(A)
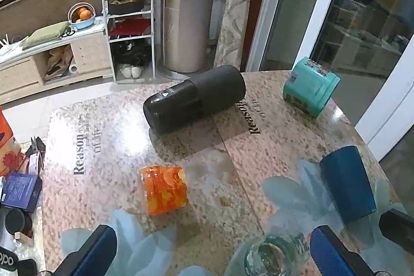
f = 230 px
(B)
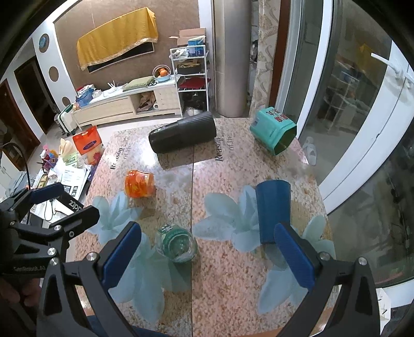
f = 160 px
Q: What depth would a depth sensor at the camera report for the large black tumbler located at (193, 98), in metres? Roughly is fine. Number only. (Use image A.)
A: 0.37
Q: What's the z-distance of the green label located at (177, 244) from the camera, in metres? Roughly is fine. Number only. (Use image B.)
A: 0.29
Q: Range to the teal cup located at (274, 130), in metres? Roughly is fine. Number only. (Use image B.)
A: 0.35
